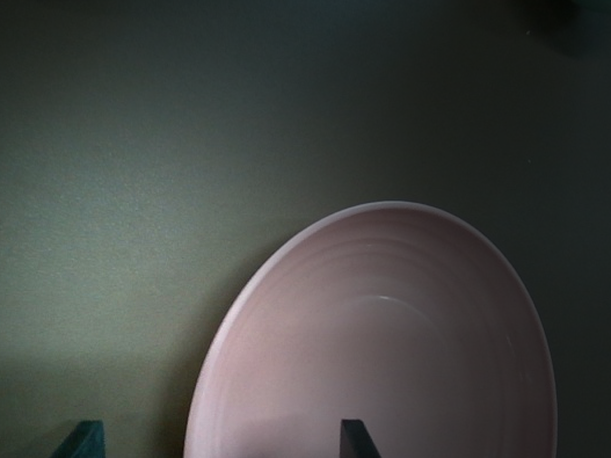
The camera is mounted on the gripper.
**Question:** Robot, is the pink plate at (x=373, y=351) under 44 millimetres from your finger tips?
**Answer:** No.

